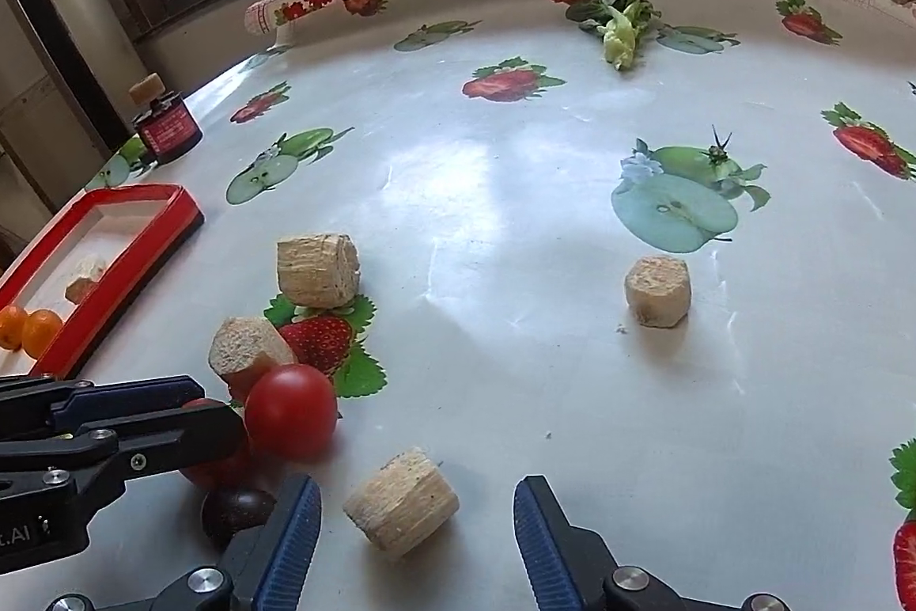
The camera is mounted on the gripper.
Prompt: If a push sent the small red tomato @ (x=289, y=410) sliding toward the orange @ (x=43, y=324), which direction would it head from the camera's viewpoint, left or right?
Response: Left.

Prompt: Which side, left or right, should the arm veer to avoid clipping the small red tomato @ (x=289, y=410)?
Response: Right.

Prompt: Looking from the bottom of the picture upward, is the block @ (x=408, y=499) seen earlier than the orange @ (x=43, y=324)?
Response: Yes.

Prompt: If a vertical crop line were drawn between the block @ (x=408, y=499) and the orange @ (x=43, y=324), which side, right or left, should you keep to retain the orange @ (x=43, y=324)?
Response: Left.

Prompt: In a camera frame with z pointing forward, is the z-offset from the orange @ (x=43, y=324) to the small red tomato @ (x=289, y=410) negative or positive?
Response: Negative.

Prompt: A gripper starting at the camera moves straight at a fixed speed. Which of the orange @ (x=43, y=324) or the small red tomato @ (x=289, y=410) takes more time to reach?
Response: The orange.

